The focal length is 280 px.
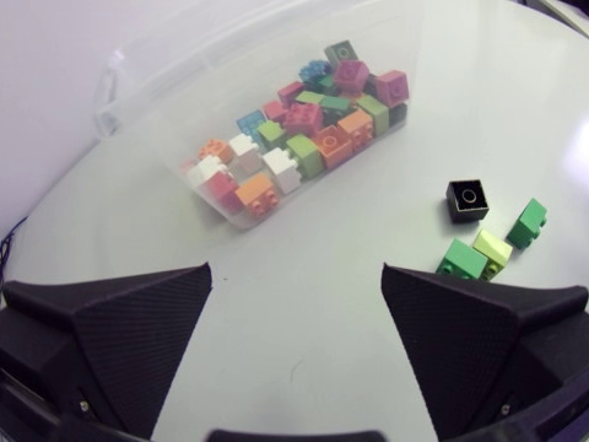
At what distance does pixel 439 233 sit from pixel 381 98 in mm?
136

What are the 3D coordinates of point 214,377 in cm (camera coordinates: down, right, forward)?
(13.4, -6.8, 20.3)

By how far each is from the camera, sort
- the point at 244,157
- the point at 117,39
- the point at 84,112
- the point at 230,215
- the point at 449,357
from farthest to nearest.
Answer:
the point at 84,112, the point at 117,39, the point at 230,215, the point at 244,157, the point at 449,357

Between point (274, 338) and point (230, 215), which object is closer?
point (274, 338)

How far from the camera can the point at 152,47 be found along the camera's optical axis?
22.1 cm

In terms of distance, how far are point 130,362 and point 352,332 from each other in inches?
6.89

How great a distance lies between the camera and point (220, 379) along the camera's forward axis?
201 mm

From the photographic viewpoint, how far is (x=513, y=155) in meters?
0.230

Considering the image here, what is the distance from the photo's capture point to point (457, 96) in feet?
0.957

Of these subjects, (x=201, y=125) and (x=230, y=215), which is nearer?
(x=201, y=125)

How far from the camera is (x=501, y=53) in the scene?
0.321 meters

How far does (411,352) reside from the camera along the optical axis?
3.26 inches

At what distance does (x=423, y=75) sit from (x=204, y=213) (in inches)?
13.68

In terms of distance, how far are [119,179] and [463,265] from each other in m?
0.462

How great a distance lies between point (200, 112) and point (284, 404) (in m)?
0.212

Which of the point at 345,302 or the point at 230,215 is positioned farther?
the point at 230,215

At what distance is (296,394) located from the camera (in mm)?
183

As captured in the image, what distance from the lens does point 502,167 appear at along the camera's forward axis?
22.8cm

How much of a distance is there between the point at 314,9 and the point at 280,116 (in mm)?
81

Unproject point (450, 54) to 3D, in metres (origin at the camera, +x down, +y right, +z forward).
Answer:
(-0.266, 0.258, 0.342)

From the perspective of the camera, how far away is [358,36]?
16.2cm

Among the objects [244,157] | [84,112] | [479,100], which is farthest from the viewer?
[84,112]

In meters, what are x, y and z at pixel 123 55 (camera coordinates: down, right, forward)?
(-0.164, -0.176, 0.207)
